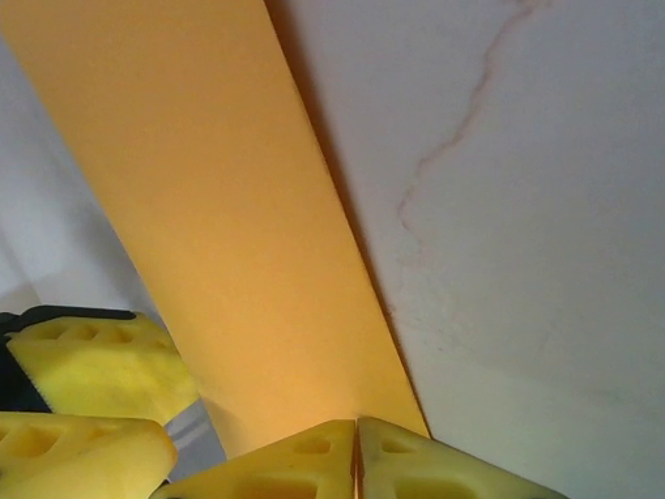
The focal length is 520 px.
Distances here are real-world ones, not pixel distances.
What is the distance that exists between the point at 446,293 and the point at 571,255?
1.8 cm

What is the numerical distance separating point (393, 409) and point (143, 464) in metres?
0.08

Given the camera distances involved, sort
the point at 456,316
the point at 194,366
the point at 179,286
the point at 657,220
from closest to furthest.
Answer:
1. the point at 657,220
2. the point at 456,316
3. the point at 179,286
4. the point at 194,366

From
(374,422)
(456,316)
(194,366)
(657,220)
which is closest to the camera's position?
(657,220)

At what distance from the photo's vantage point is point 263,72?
0.217ft

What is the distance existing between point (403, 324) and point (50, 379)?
5.67 inches

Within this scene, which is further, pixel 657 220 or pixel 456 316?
pixel 456 316

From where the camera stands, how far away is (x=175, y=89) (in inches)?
3.24

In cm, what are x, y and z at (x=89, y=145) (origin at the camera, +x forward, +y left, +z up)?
(12.1, 5.6, 2.4)

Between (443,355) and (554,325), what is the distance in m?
0.02

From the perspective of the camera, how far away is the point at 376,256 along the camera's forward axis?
0.07 meters

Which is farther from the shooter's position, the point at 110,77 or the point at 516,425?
the point at 110,77

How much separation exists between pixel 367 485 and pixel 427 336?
0.02 metres

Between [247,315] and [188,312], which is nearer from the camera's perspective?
[247,315]

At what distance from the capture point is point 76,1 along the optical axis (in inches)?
3.60

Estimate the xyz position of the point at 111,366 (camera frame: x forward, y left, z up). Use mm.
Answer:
(165, 70, -37)

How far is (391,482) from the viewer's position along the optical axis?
2.66 inches

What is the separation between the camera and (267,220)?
8.2 cm

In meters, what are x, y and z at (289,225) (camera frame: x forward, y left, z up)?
(0.078, 0.006, 0.004)

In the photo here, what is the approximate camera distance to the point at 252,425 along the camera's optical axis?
14.0 cm

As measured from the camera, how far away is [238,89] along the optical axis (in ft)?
0.23

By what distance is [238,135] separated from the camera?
0.08m

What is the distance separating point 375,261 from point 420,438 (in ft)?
0.10
